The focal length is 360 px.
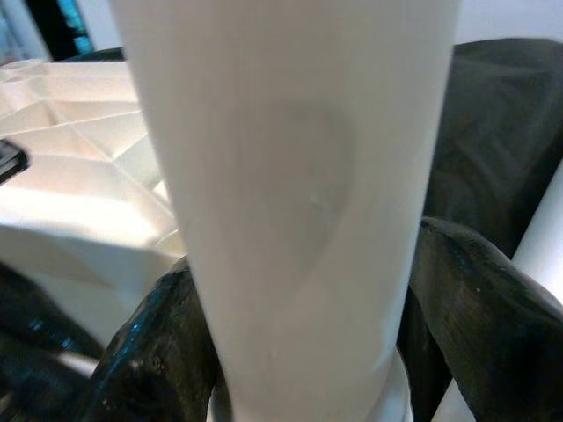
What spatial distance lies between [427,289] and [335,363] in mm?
23

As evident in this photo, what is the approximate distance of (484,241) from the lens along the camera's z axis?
7.7 cm

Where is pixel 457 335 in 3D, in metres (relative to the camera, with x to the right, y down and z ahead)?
(0.033, 0.024, 0.066)

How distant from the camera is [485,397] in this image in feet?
0.201

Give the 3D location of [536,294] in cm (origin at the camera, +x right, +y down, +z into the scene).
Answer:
(4.5, 1.6, 6.4)

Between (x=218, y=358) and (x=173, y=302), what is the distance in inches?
0.66

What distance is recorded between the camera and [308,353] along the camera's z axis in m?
0.064

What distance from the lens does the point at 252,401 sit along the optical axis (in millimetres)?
67

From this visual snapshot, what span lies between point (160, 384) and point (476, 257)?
0.061m

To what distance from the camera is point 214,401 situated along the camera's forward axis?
0.073 m

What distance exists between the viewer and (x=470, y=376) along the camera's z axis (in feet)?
0.216

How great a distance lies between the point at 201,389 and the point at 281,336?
0.072ft

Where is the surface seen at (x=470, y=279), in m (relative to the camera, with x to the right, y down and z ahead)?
(0.034, 0.014, 0.065)

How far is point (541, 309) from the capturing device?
6.0 cm

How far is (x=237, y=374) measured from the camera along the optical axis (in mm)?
66

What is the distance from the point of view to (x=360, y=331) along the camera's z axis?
65 millimetres

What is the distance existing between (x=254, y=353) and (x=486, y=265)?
46 mm

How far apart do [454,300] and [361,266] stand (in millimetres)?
20
